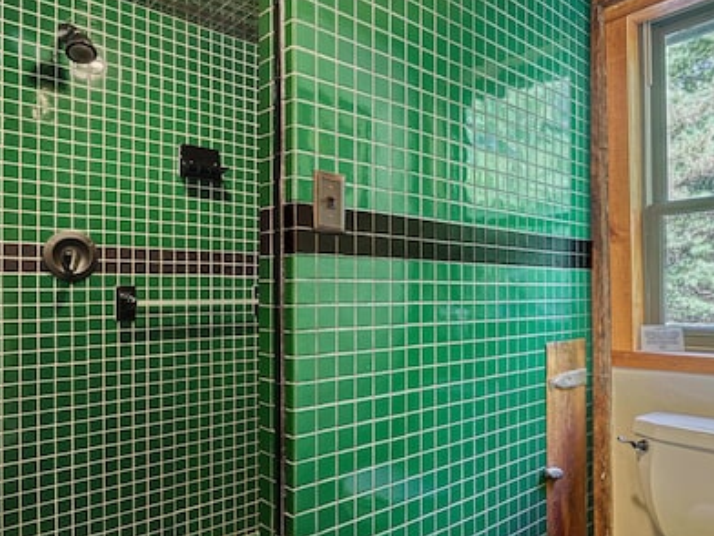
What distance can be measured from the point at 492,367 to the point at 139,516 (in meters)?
1.62

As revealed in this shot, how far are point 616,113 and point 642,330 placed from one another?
821 millimetres

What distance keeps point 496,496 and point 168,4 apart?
2.30m

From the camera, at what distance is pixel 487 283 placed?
1515mm

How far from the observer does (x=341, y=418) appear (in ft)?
3.80

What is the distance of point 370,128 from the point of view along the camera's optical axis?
4.09ft

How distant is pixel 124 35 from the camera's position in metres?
2.18

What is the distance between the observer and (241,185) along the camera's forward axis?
253 centimetres

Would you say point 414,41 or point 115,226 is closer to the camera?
point 414,41

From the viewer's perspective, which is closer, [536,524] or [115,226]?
[536,524]

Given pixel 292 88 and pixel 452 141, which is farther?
pixel 452 141

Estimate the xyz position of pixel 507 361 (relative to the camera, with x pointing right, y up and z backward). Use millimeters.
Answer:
(481, -300, -1577)

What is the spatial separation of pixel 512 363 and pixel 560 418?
348 mm

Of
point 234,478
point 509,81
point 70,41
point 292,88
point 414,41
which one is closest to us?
point 292,88

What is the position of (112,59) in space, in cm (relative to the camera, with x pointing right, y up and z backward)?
(-98, 83, -214)

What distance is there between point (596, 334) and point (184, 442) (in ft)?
5.91

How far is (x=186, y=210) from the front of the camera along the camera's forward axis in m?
2.33

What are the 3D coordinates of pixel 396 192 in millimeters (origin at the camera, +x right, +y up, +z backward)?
(104, 189, -1296)

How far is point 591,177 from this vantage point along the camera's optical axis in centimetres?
193

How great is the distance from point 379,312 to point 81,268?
1326 millimetres

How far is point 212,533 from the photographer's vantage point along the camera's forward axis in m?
2.34

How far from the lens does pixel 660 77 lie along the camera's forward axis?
1.89 m

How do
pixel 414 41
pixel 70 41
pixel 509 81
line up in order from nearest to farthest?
pixel 414 41 < pixel 509 81 < pixel 70 41
